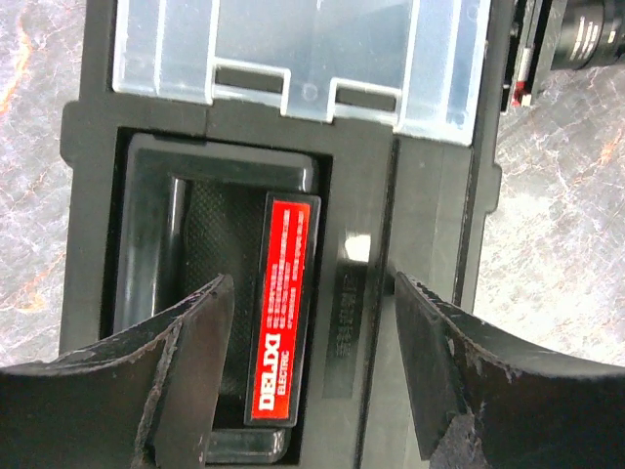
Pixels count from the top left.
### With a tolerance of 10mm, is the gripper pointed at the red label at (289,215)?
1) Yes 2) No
2)

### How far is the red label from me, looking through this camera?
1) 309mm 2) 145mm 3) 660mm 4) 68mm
2)

